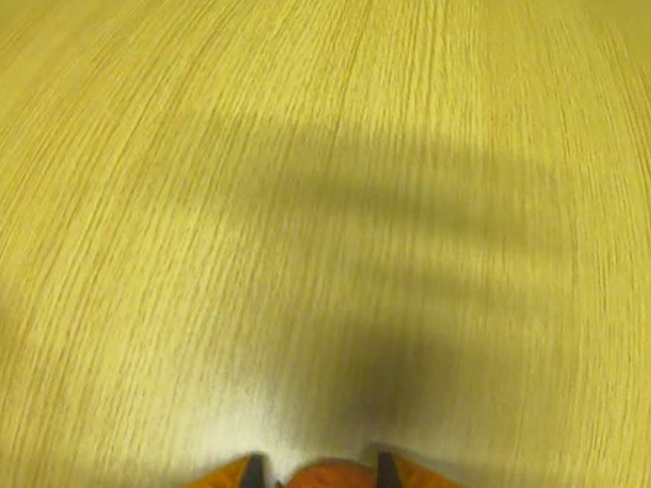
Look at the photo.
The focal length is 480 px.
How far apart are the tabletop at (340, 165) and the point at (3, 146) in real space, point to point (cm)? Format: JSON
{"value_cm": 16.5}

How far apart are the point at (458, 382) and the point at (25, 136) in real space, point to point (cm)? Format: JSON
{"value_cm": 22.6}

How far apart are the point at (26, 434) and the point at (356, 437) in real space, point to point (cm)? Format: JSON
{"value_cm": 12.1}

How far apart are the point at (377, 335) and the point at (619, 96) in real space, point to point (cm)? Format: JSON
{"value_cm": 20.8}

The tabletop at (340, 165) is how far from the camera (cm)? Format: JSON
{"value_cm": 18.4}

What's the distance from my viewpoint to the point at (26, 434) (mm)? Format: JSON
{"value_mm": 133}

